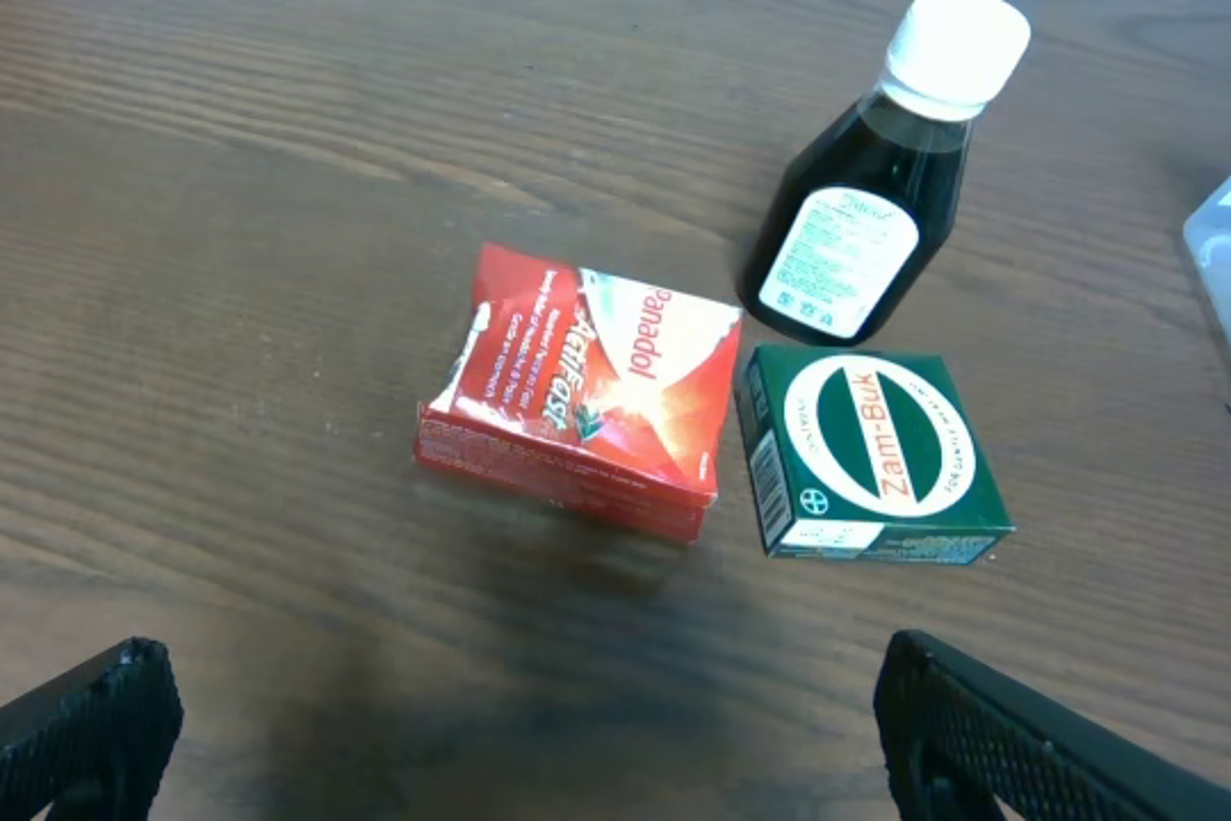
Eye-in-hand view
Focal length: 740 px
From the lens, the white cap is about 19 centimeters away.
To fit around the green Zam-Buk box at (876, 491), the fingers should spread 7 centimeters.
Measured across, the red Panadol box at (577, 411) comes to 8 centimeters.
